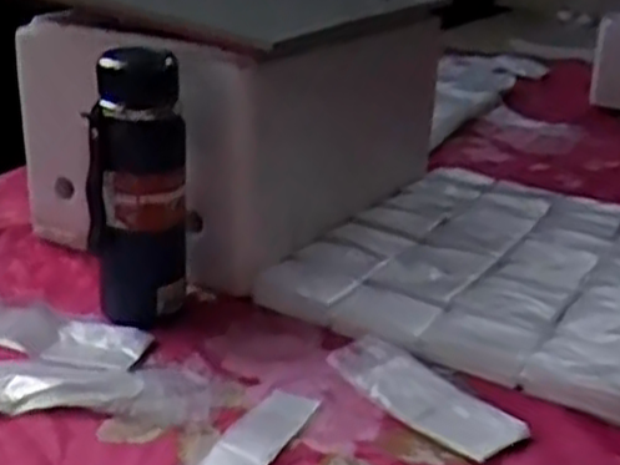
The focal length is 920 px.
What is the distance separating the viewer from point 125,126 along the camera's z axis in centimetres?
71.5

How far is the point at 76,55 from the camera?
820mm

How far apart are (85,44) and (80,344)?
263mm

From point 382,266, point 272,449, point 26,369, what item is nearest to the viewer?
point 272,449

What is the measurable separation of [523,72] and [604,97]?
0.457 feet

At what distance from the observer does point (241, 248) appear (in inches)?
33.79

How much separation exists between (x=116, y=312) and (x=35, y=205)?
20.1 centimetres

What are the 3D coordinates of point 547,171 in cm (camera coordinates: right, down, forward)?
(30.4, -7.8, 117.7)

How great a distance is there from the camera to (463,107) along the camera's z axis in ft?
4.629

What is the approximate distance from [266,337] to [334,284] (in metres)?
0.079

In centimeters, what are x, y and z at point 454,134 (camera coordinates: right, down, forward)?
(20.6, -14.1, 130.7)

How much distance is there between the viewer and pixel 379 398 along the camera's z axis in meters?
0.704

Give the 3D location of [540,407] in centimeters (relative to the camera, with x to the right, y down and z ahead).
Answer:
(17.8, 13.4, 70.6)

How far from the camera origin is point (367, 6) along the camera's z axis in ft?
3.441

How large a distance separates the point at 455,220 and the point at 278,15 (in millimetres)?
402

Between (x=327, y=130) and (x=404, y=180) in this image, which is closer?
(x=327, y=130)

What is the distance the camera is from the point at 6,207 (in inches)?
41.05

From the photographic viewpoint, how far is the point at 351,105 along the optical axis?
0.842m

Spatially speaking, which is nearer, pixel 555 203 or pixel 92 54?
pixel 92 54

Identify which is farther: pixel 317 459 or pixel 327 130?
pixel 327 130

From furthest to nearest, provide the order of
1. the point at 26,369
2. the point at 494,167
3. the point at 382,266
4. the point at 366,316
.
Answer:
the point at 494,167
the point at 382,266
the point at 366,316
the point at 26,369

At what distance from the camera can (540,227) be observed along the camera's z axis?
97.1 cm

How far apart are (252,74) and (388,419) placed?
292 mm
